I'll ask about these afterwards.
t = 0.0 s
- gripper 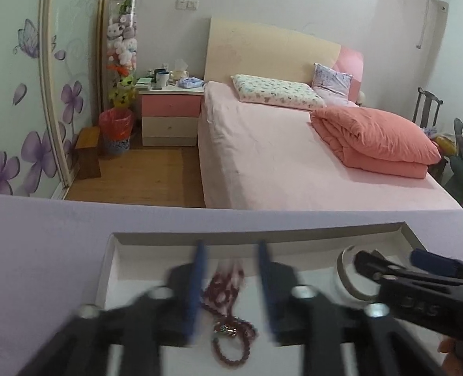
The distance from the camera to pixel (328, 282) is 8 in.
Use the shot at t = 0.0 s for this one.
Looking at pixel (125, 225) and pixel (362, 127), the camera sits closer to pixel (125, 225).
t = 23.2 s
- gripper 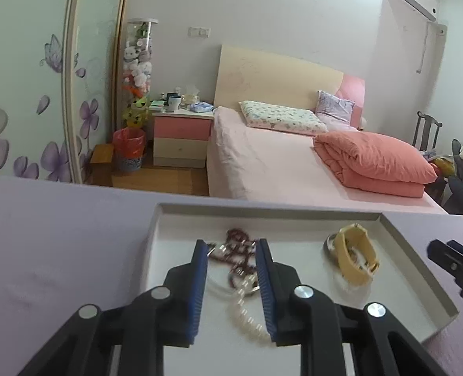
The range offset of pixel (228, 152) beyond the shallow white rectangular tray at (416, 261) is 43 in.
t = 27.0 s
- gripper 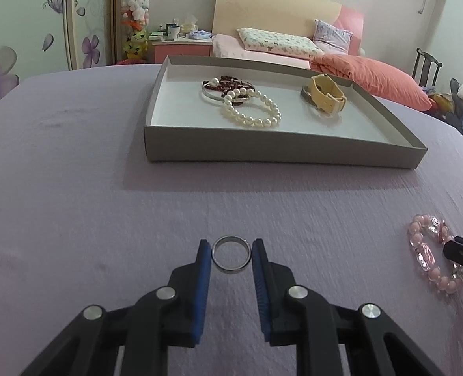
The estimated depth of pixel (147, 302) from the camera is 3 in.
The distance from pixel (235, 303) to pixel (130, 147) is 6 in.
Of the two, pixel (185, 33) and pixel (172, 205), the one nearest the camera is pixel (172, 205).
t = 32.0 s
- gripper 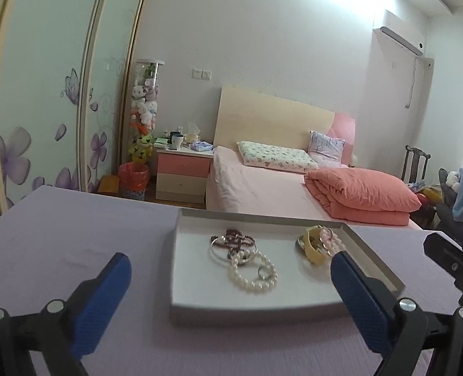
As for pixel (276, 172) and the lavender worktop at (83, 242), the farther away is pixel (276, 172).
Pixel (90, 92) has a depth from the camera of 49 in.
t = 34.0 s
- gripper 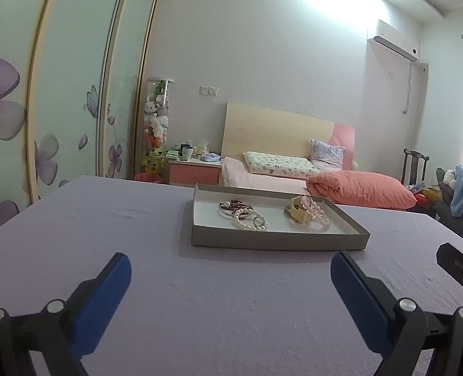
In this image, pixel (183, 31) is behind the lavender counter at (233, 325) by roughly 72 in.
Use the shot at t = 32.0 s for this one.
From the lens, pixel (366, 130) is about 97 in away.
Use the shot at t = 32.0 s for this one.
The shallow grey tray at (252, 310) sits 9 in from the camera.
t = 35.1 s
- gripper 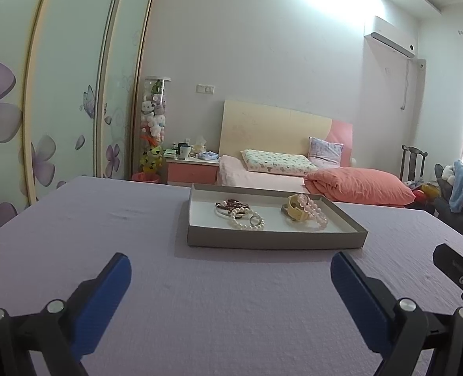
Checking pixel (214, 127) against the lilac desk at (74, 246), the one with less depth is the lilac desk at (74, 246).
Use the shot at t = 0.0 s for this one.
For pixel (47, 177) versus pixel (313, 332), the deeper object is pixel (47, 177).
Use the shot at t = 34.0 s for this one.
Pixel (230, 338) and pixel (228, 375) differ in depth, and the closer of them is pixel (228, 375).
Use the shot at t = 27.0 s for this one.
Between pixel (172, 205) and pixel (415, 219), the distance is 9 in.
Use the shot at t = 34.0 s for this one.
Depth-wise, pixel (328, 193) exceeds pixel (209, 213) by 42 in.
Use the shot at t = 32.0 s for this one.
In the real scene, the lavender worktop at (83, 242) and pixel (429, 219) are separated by 112 in, point to point.
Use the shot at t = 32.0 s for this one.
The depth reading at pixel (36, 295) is 8 in.
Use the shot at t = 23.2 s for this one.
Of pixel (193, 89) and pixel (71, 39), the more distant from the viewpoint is pixel (193, 89).
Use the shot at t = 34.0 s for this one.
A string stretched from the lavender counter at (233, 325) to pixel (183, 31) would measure 100 in.
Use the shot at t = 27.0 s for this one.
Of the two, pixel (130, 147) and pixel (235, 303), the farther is pixel (130, 147).
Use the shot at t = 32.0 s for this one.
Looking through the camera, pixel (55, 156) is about 40 in away.
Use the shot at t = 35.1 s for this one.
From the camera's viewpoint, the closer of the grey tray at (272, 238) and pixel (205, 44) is the grey tray at (272, 238).
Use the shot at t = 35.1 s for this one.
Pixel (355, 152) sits 105 in from the camera.
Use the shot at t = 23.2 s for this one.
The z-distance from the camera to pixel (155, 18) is 62 in.
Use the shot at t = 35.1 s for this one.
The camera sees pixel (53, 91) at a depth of 33 in.
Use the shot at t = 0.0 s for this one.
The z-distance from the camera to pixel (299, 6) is 62 in.
